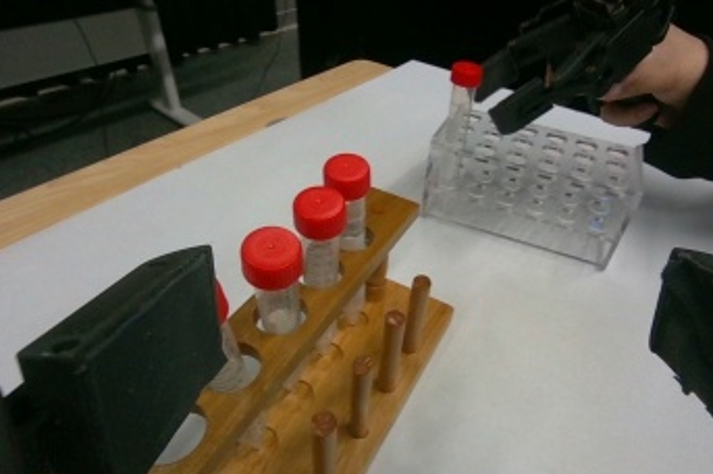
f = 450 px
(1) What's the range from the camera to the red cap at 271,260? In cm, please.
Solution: 15.1
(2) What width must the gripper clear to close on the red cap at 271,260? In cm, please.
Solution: 2.0
